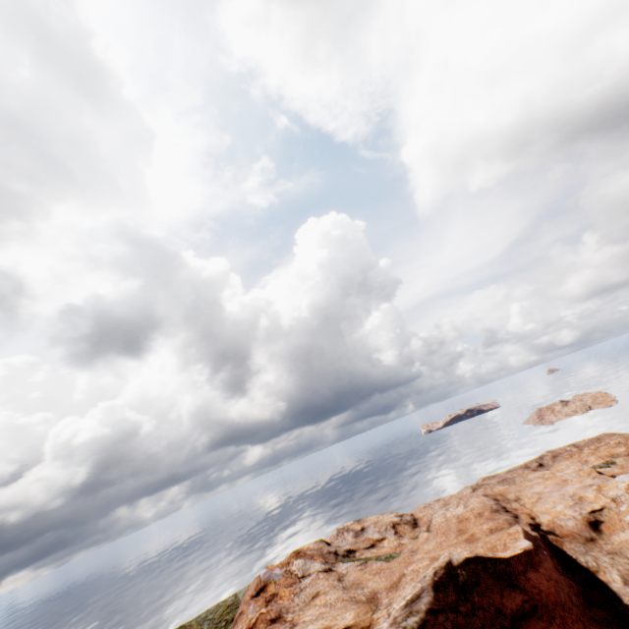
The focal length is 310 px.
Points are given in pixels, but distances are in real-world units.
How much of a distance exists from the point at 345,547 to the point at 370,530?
6876 millimetres

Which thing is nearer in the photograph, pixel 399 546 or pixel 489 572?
pixel 489 572

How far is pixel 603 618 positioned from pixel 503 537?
5530 mm

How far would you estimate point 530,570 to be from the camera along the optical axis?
1709 cm

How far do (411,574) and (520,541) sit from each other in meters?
7.31

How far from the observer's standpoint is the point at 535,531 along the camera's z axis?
89.0 ft

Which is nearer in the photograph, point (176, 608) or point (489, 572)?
point (489, 572)

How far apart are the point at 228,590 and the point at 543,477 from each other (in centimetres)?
7068

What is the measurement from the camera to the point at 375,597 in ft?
61.9

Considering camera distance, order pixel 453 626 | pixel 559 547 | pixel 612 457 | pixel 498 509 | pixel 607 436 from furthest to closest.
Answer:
1. pixel 607 436
2. pixel 612 457
3. pixel 498 509
4. pixel 559 547
5. pixel 453 626

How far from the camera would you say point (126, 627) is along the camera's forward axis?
72.2 meters

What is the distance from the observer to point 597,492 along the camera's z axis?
3234 centimetres

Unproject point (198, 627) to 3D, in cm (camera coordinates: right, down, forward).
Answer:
(-863, 2319, 2330)

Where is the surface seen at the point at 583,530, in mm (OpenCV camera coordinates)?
(24025, 19281, 28109)

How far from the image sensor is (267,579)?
76.9 ft

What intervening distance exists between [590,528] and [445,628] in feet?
80.5

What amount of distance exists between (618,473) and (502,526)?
24.4 m

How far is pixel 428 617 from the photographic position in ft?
45.3

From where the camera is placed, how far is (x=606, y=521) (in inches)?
1127

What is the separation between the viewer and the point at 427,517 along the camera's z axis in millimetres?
39906

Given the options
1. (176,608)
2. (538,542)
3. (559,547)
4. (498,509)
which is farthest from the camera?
(176,608)

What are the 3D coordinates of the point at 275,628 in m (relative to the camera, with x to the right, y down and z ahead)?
(-2.01, 16.26, 16.28)

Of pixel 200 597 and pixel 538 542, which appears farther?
pixel 200 597
